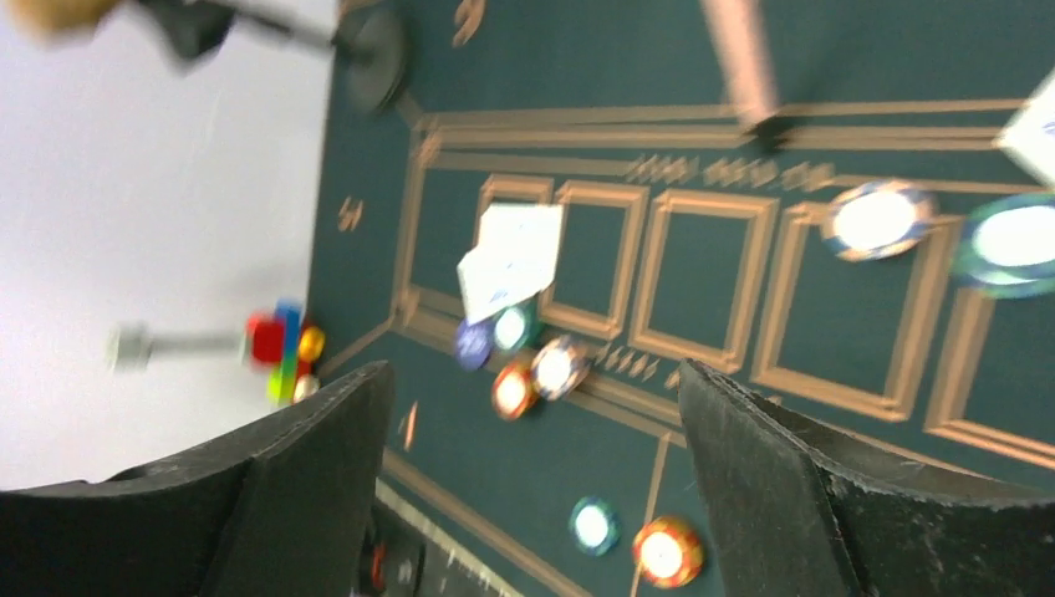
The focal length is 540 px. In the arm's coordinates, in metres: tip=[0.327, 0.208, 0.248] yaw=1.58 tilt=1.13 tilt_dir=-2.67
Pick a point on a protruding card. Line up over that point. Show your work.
Protruding card: at (1027, 137)
Where the gripper would land: (804, 387)
Offset right in the picture ≈ 0.108 m
Offset up in the picture ≈ 0.117 m
Picture right, in the arm's axes = (cos(yaw), sin(yaw)) = (cos(1.58), sin(1.58)) = (-0.009, 1.000)
Picture up, in the arm's axes = (-sin(yaw), cos(yaw)) = (-1.000, -0.009)
Move = offset right × picture right + offset up × picture up = 0.108 × (-0.009, 1.000) + 0.117 × (-1.000, -0.009) = (-0.118, 0.107) m
Goal = tip + move = (0.327, 0.208) + (-0.118, 0.107) = (0.209, 0.315) m
Distance to move = √((-0.118)² + 0.107²) = 0.159 m
Lined up before the move (within 0.02 m)? 0.159 ≥ 0.02, so no
